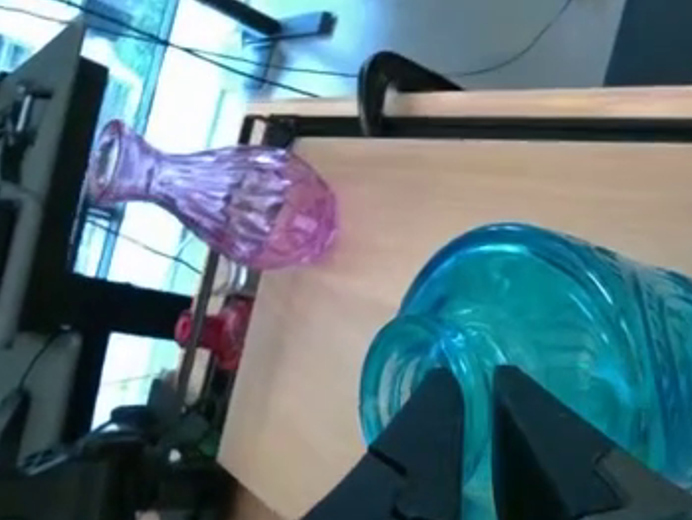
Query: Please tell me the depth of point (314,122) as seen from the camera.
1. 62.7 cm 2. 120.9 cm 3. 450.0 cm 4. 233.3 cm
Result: 1
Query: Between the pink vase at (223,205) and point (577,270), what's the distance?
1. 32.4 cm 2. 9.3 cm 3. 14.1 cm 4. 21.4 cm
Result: 4
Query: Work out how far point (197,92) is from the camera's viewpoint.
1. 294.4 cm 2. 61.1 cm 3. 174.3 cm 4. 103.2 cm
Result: 1
